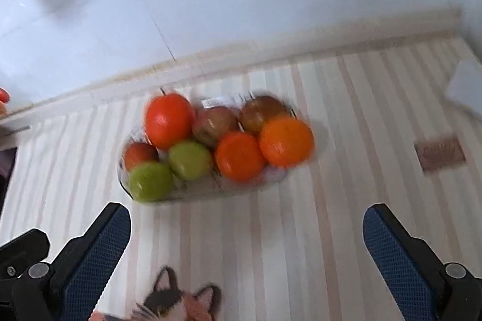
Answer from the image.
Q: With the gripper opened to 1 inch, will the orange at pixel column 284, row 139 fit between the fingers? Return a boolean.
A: False
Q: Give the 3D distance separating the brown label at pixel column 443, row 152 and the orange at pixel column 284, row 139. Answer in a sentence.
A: The estimated distance from the orange at pixel column 284, row 139 to the brown label at pixel column 443, row 152 is 9 inches.
